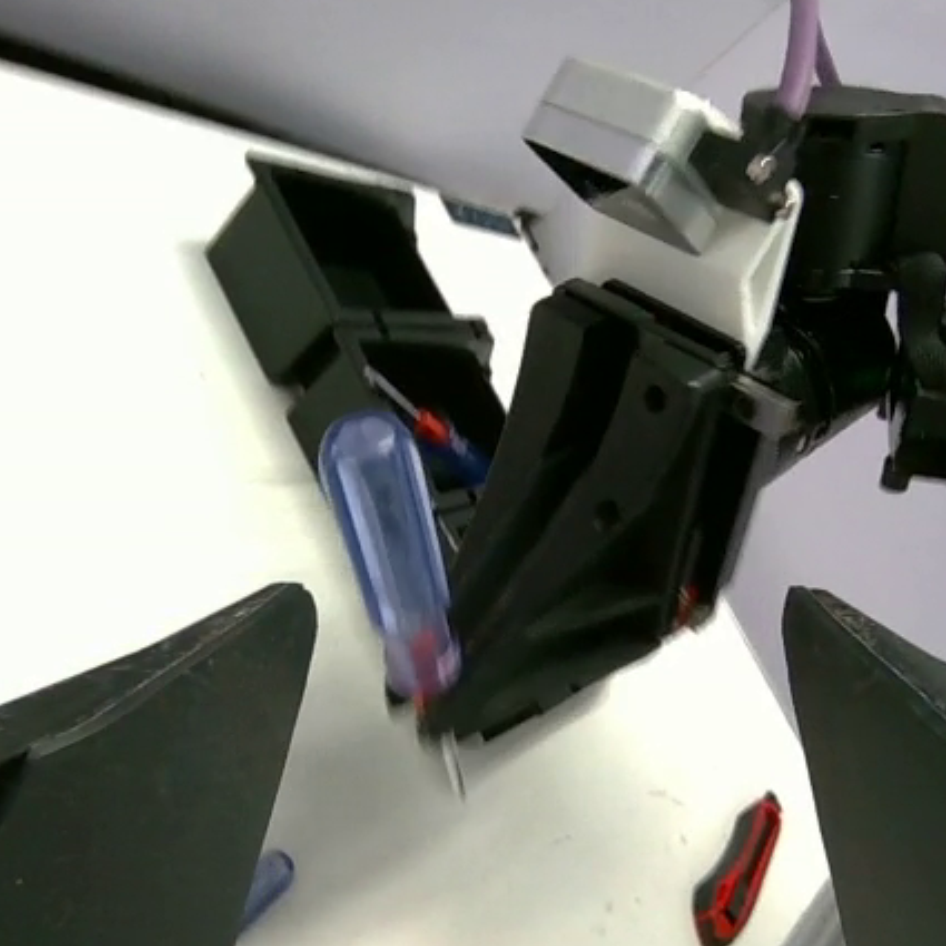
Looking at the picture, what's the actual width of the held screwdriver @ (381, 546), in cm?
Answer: 2cm.
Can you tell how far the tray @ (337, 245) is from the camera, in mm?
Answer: 621mm.
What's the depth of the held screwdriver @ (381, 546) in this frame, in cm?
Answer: 20cm.
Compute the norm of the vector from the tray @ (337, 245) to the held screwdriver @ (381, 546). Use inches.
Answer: 19in.
